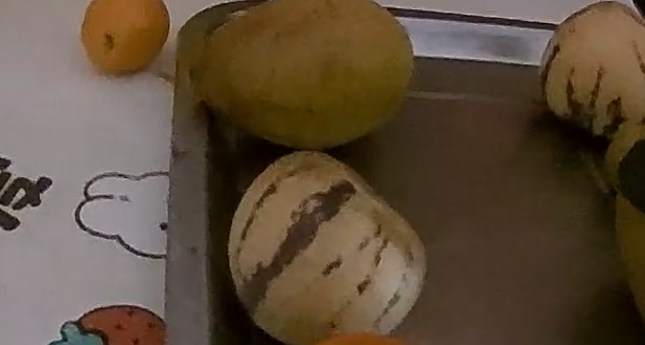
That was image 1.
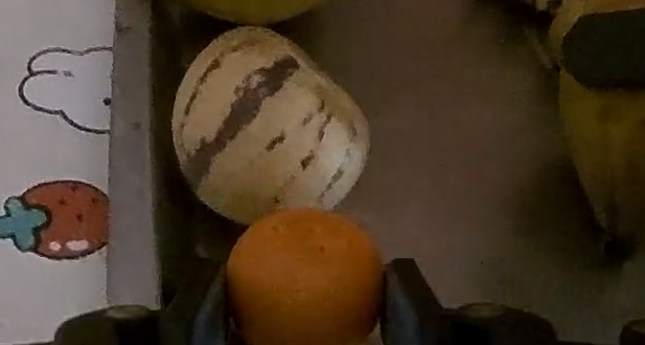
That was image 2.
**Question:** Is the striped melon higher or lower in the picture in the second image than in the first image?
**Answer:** higher

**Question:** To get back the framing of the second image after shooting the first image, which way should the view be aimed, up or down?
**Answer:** down

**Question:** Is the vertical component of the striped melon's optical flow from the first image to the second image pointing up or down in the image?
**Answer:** up

